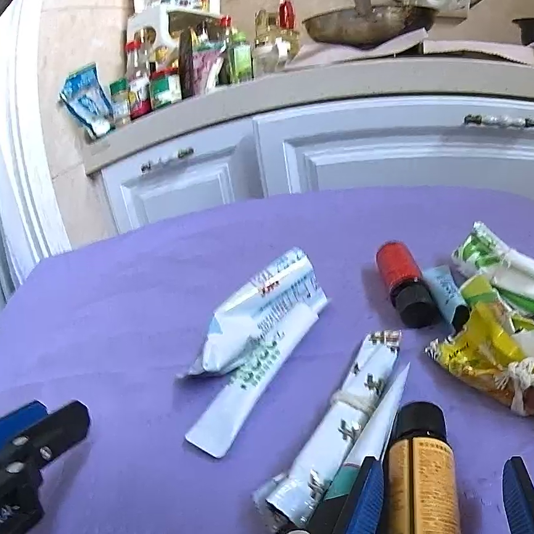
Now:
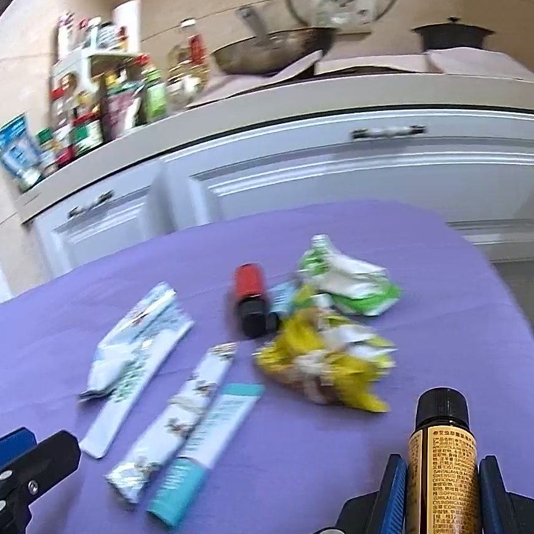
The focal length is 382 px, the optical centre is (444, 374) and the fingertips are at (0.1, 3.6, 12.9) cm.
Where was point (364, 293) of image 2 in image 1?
out of view
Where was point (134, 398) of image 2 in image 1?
[264, 384]
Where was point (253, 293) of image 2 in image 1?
[412, 277]
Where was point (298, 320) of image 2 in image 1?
[485, 317]
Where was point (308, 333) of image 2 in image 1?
[499, 333]
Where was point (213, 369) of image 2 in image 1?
[376, 361]
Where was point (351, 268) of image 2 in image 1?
[532, 267]
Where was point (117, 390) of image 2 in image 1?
[240, 371]
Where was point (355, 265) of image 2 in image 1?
[532, 264]
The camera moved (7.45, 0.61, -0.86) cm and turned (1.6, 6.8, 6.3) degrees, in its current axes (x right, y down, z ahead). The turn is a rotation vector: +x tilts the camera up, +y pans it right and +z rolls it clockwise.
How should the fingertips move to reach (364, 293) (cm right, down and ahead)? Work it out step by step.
Same point in image 1: out of view, so can't triangulate
Estimated depth ≈ 22.4 cm
Right of the camera ≈ -4.9 cm
Down from the camera ≈ -4.9 cm
Offset = (right, down, depth) - fingertips = (-4.9, -4.9, 22.4) - (0.1, 3.6, 12.9) = (-5.0, -8.5, 9.5) cm
Between the fingers? no
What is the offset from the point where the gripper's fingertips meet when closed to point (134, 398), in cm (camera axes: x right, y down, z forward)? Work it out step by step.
Same point in image 1: (264, 384)
Lens distortion: too large to triangulate
Estimated depth ≈ 16.4 cm
Right of the camera ≈ -17.7 cm
Down from the camera ≈ 1.4 cm
Offset = (right, down, depth) - fingertips = (-17.7, 1.4, 16.4) - (0.1, 3.6, 12.9) = (-17.8, -2.2, 3.5) cm
Between the fingers? no
